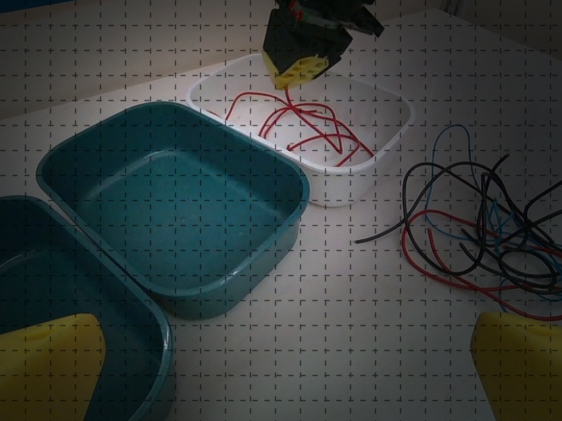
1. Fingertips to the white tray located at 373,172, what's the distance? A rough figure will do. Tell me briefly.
Roughly 29 cm.
